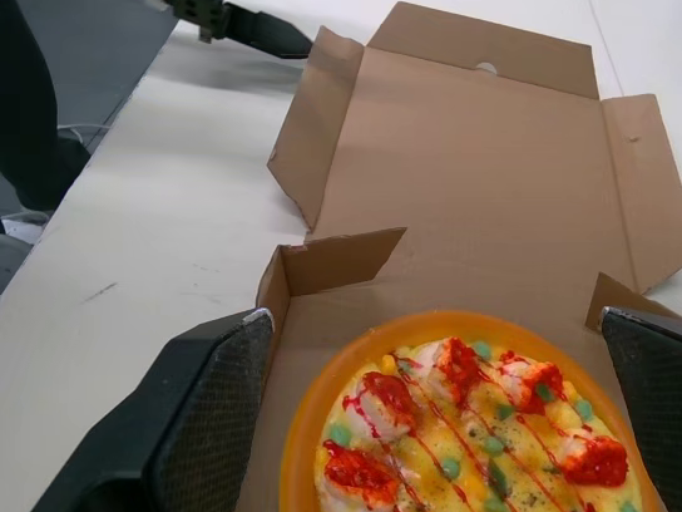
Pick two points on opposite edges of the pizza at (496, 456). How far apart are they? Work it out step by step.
Actual size ~ 13.9 cm
Endpoints: (315, 456), (627, 456)
Apparent size = 627 - 315 = 312 px
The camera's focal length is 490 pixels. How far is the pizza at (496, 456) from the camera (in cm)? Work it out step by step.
Depth = focal length * actual size / apparent size = 490 * 13.9 / 312 = 21.8 cm
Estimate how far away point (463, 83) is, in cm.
40.4
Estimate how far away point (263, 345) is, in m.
0.098
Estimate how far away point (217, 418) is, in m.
0.070
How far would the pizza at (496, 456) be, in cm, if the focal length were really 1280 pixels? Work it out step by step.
Depth = focal length * actual size / apparent size = 1280 * 13.9 / 312 = 57.0 cm
